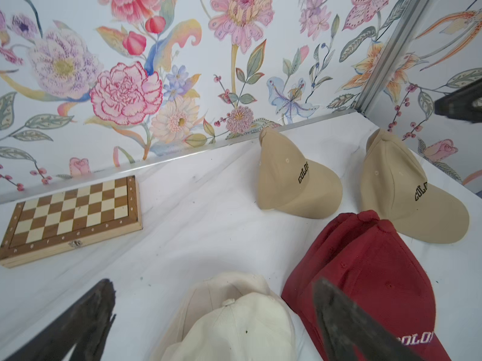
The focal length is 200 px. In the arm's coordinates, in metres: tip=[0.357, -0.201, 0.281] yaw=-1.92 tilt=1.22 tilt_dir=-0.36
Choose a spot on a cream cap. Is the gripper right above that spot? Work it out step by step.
Cream cap: pixel (236, 326)
Spot straight below the gripper: (213, 336)
Gap right in the image ≈ 0.024 m
Gap up in the image ≈ 0.008 m
Image right, in the arm's axes = (cos(yaw), sin(yaw)) = (cos(-1.92), sin(-1.92)) = (-0.342, -0.940)
Image up, in the arm's axes = (-sin(yaw), cos(yaw)) = (0.940, -0.342)
Move = gap right · image right + gap up · image up = 0.024 · (-0.342, -0.940) + 0.008 · (0.940, -0.342) = (-0.001, -0.025) m
Target = tip + move = (0.357, -0.201) + (-0.001, -0.025) = (0.356, -0.226) m
Distance to move = √((-0.001)² + (-0.025)²) = 0.025 m
Lined up (within 0.02 m)? 0.025 ≥ 0.02, so no
